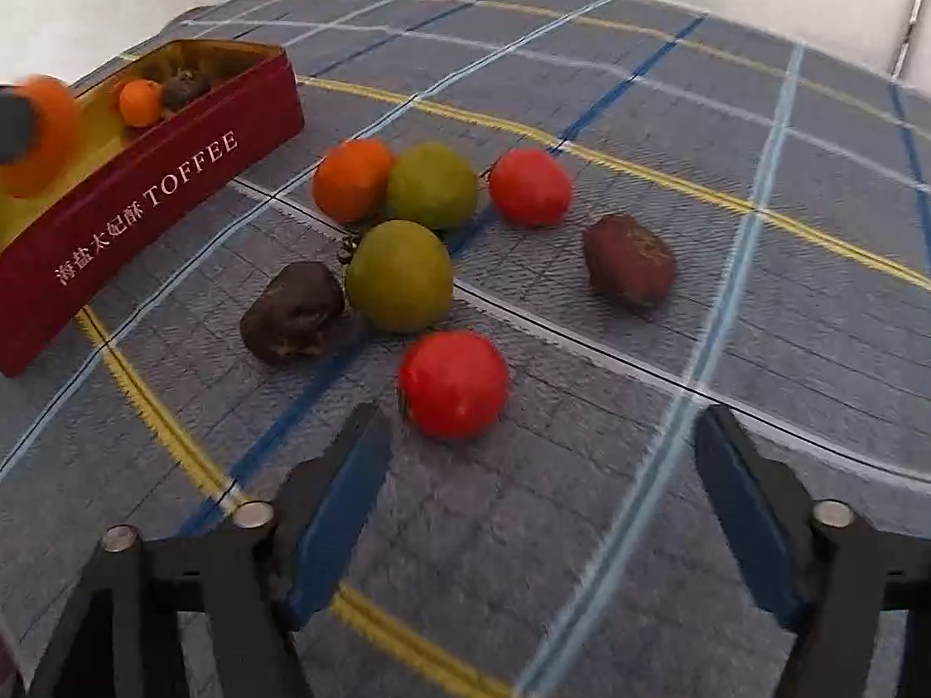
> Where is the dark fruit at (629, 262) relative to the orange at (348, 188) in the image, left or right?
a) left
b) right
b) right
> In terms of width, is the dark fruit at (629, 262) larger than 0.02 meters?
a) No
b) Yes
b) Yes
